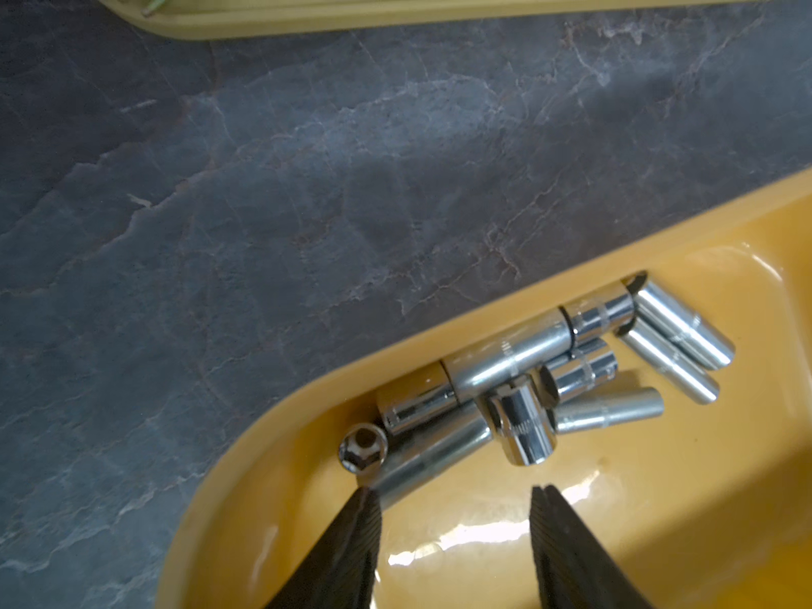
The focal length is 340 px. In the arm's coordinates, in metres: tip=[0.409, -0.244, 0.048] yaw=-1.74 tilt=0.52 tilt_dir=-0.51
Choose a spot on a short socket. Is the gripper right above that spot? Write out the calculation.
Short socket: at (524, 426)
Going straight down, the gripper lands at: (443, 471)
Offset right in the image ≈ 0.028 m
Offset up in the image ≈ 0.012 m
Image right, in the arm's axes = (cos(yaw), sin(yaw)) = (cos(-1.74), sin(-1.74)) = (-0.168, -0.986)
Image up, in the arm's axes = (-sin(yaw), cos(yaw)) = (0.986, -0.168)
Move = offset right · image right + offset up · image up = 0.028 · (-0.168, -0.986) + 0.012 · (0.986, -0.168) = (0.007, -0.030) m
New position = tip + move = (0.409, -0.244) + (0.007, -0.030) = (0.416, -0.274) m
Length of the move = √(0.007² + (-0.030)²) = 0.031 m
Lined up (within 0.02 m)? 0.031 ≥ 0.02, so no
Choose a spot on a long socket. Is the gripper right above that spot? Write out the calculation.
Long socket: at (434, 452)
Going straight down, the gripper lands at: (443, 471)
Offset right in the image ≈ -0.003 m
Offset up in the image ≈ 0.006 m
Image right, in the arm's axes = (cos(yaw), sin(yaw)) = (cos(-1.74), sin(-1.74)) = (-0.168, -0.986)
Image up, in the arm's axes = (-sin(yaw), cos(yaw)) = (0.986, -0.168)
Move = offset right · image right + offset up · image up = -0.003 · (-0.168, -0.986) + 0.006 · (0.986, -0.168) = (0.006, 0.002) m
New position = tip + move = (0.409, -0.244) + (0.006, 0.002) = (0.415, -0.242) m
Length of the move = √(0.006² + 0.002²) = 0.006 m
Lined up (within 0.02 m)? 0.006 < 0.02, so yes
